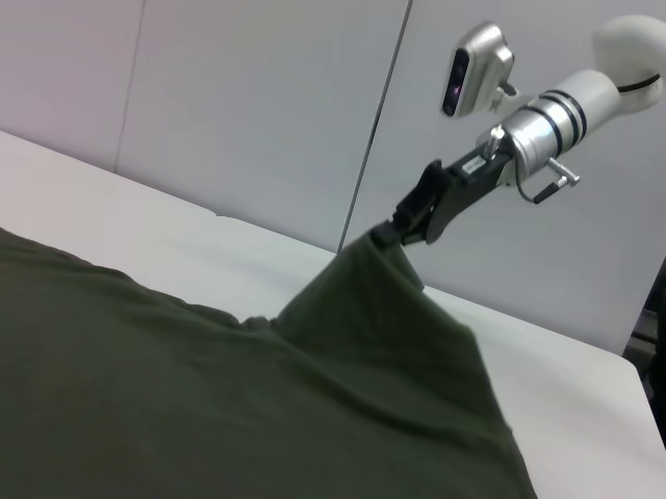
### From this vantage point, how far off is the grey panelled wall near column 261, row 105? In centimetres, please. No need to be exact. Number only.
87

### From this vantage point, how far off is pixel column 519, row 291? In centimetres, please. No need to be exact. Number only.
80

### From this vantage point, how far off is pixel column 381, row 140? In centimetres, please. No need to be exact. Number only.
83

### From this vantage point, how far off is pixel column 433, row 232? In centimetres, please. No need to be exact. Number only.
56

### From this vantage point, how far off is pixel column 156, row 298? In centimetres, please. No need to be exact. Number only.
54

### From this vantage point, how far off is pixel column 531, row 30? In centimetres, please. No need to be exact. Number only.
75

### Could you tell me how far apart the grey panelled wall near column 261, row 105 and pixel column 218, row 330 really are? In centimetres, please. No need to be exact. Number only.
45

